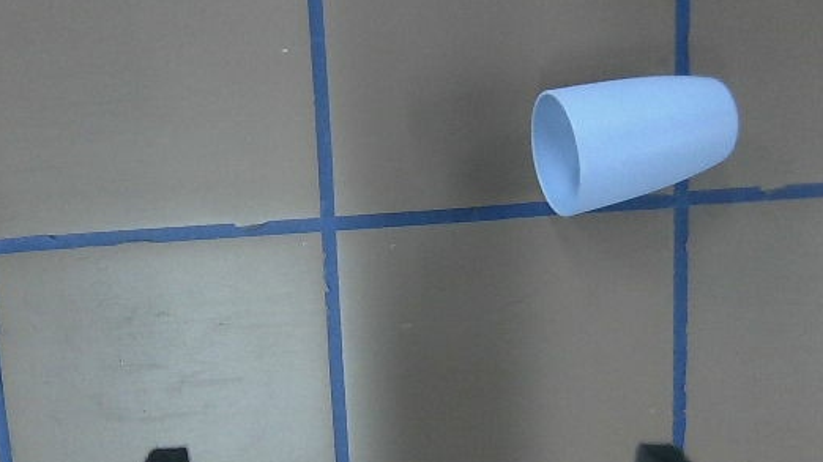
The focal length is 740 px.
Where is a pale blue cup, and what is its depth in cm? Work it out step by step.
Position in the image: (620, 141)
Endpoints: (626, 78), (645, 192)
Size in the image = √((645 - 626)² + (192 - 78)²) = 116 px
Physical size ≈ 7.1 cm
Distance from the camera = focal length × physical size / size in the image = 740 × 7.1 / 116 = 45.3 cm
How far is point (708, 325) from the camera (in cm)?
52.4
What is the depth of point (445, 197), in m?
0.512
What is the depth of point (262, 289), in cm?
52.1
